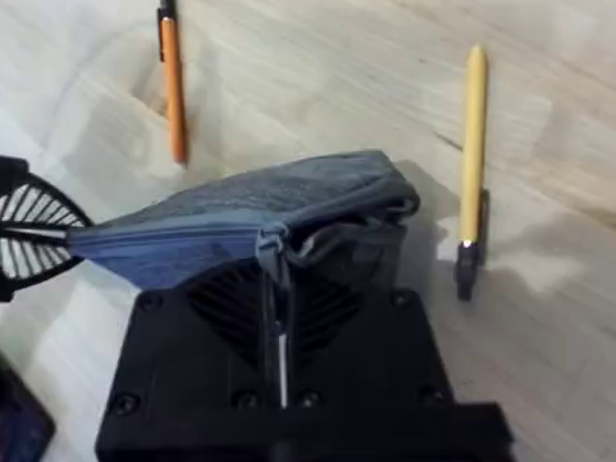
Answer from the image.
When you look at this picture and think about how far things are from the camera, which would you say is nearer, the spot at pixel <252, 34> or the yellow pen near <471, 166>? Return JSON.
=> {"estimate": "yellow pen near <471, 166>"}
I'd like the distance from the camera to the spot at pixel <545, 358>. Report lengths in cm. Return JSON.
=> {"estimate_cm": 27.8}
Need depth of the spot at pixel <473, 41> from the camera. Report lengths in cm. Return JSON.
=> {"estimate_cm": 29.6}
